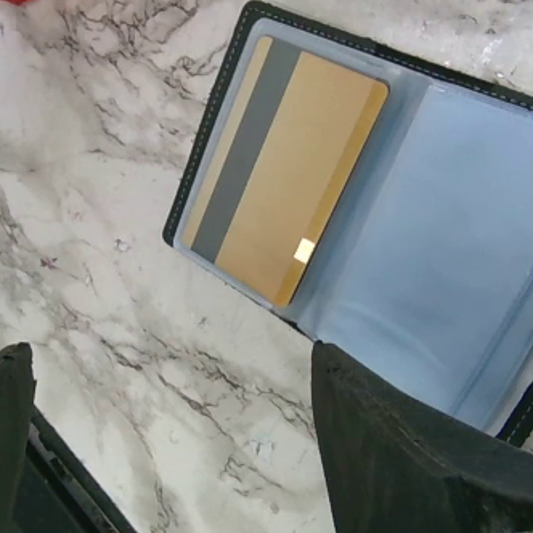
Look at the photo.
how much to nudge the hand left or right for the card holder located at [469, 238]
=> Right by 9.0 centimeters.
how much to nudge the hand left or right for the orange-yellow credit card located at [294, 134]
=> Right by 4.2 centimeters.
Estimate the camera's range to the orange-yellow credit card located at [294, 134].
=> Approx. 22.3 centimeters.
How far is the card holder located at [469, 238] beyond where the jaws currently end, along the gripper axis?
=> Approx. 5.0 centimeters.
